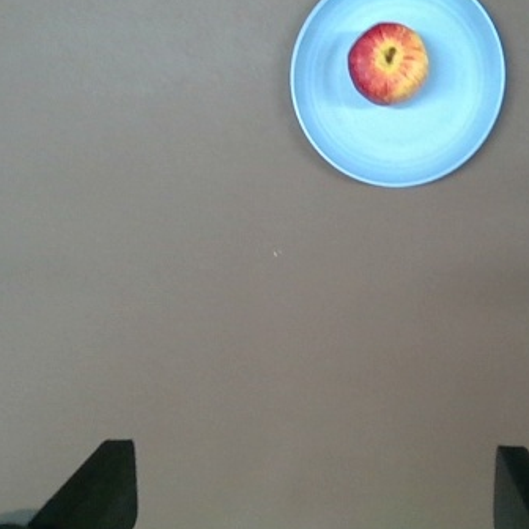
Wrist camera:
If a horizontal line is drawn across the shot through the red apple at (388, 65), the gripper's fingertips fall below it.
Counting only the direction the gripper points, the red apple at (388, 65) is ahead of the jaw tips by 0.38 meters.
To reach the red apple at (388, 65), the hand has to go right.
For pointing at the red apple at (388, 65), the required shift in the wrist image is up.
